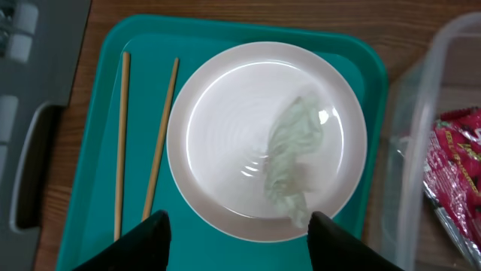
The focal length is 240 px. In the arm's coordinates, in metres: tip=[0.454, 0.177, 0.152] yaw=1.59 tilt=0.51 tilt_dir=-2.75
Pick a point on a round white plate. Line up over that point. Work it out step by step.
Round white plate: pixel (246, 85)
Spot straight below the gripper: (268, 177)
Error right in the image ≈ -0.021 m
Error up in the image ≈ 0.090 m
Image right, in the arm's axes = (cos(yaw), sin(yaw)) = (cos(1.59), sin(1.59)) = (-0.019, 1.000)
Image up, in the arm's axes = (-sin(yaw), cos(yaw)) = (-1.000, -0.019)
Move = error right * image right + error up * image up = -0.021 * (-0.019, 1.000) + 0.090 * (-1.000, -0.019) = (-0.090, -0.023) m
New position = tip + move = (0.454, 0.177) + (-0.090, -0.023) = (0.364, 0.154) m
Distance to move = sqrt((-0.090)^2 + (-0.023)^2) = 0.093 m
Lined up to begin with (within 0.02 m)? 0.093 >= 0.02, so no
